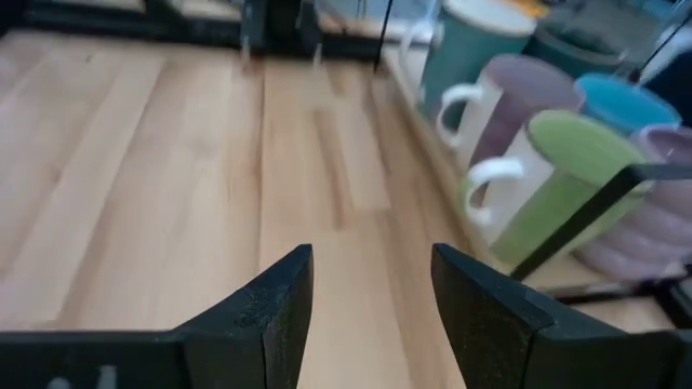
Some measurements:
How far must the arm move sideways so the gripper is aligned with the green mug located at (566, 156)?
Right by 14.0 cm
How far must you still advance to be level with the green mug located at (566, 156)?
Approx. 13.4 cm
